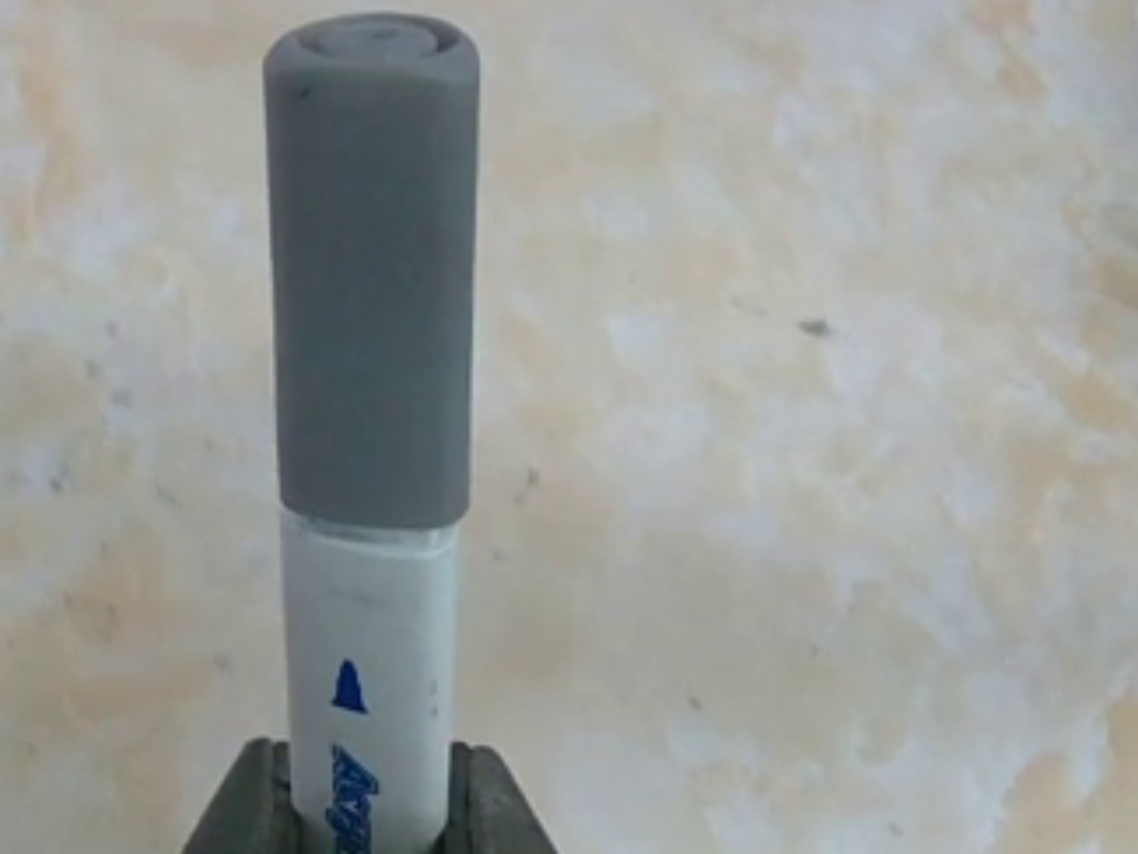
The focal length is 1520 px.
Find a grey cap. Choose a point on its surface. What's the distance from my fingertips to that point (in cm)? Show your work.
Where the fingertips would meet: pixel (378, 792), depth ~ 14.9 cm
Grey cap: pixel (369, 78), depth ~ 8.2 cm
Ahead = object depth - fingertip depth = 8.2 - 14.9 = -6.7 cm
Right of the fingertips ~ 0.0 cm
Down from the fingertips ~ -4.7 cm
Total distance = sqrt(ahead**2 + right**2 + down**2) = sqrt((-6.7)**2 + 0.0**2 + (-4.7)**2) = 8.2 cm
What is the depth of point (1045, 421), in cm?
30.7
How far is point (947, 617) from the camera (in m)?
0.28
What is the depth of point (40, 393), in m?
0.27
